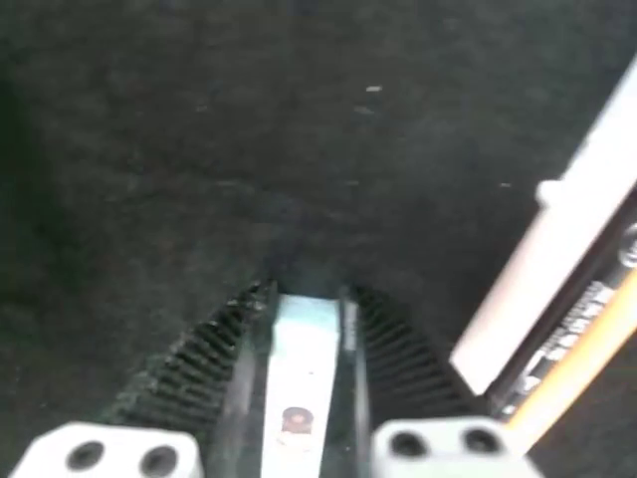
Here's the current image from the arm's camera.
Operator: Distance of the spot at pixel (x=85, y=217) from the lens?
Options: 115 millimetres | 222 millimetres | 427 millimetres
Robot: 115 millimetres
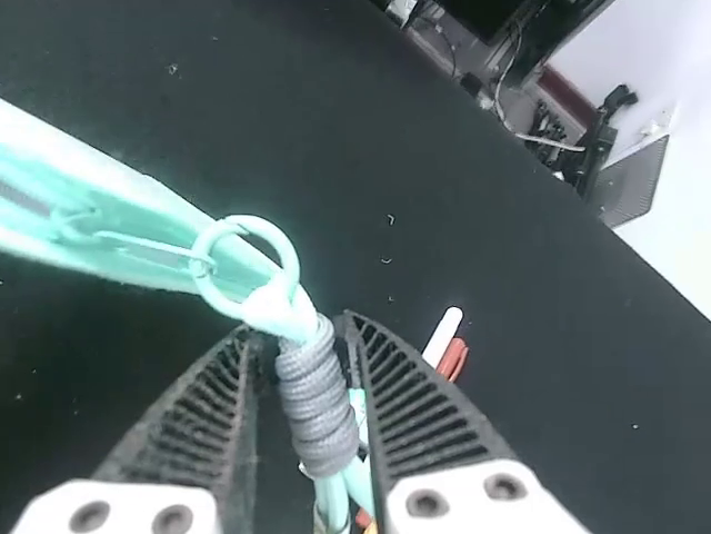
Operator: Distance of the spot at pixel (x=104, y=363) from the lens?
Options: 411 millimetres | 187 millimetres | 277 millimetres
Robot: 277 millimetres
